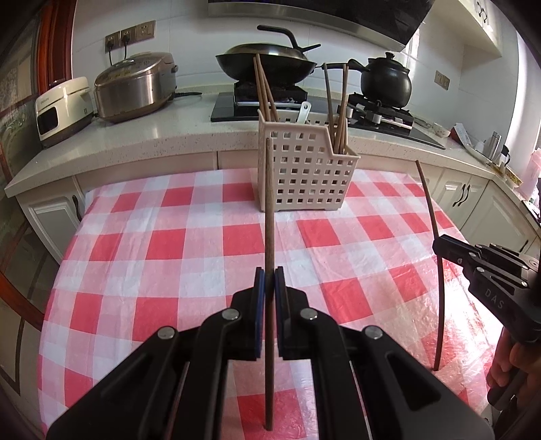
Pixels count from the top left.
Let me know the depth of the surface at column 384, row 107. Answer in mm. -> Roughly 587 millimeters
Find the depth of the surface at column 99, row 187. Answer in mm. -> Roughly 373 millimeters
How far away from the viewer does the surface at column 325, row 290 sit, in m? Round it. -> Roughly 0.24 meters
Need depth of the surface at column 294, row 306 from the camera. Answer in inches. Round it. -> Roughly 3 inches
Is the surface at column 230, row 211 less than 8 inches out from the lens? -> No
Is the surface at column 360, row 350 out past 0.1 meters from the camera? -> No
